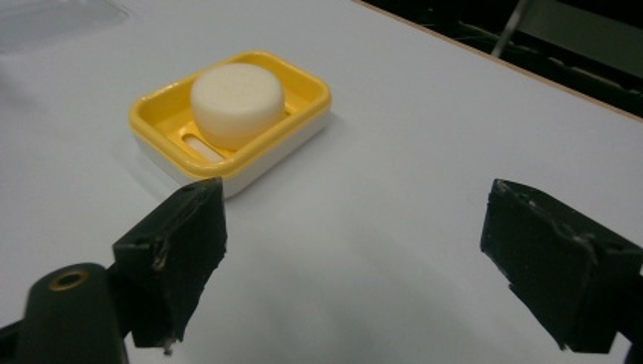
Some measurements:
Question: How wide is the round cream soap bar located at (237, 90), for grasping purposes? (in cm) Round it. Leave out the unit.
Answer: 6

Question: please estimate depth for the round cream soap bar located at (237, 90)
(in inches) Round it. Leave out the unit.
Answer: 9

